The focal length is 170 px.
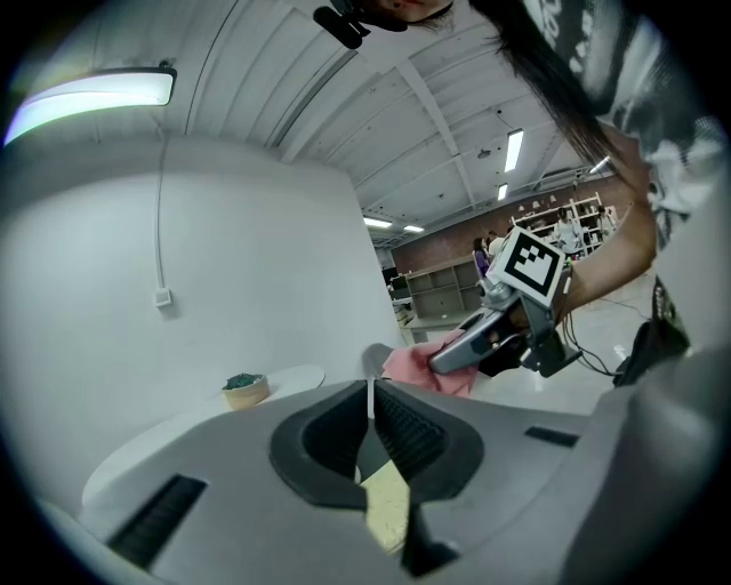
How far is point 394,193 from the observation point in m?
3.094

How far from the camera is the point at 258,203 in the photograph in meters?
1.116

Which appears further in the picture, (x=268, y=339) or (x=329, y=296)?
(x=329, y=296)

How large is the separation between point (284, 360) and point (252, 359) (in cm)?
21.3

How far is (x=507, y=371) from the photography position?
150.0cm

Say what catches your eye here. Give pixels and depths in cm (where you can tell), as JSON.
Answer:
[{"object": "seat", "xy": [388, 507]}, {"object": "cloth", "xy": [419, 367], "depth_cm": 19.5}]

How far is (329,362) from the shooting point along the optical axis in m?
1.304

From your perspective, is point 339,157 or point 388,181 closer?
point 339,157

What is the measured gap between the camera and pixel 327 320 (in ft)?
4.557

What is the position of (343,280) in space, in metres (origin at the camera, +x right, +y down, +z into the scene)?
(-0.228, -0.121, 1.629)

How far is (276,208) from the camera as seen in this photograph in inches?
48.59

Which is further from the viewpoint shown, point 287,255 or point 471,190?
point 471,190

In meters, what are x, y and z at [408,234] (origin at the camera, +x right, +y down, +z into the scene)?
(1.264, -1.790, 5.035)

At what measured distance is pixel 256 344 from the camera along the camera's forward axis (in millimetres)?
943

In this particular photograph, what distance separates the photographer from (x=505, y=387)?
1.320 m

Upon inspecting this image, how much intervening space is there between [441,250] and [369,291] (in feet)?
12.434

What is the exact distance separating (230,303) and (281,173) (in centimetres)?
125.7

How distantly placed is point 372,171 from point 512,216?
13.715ft
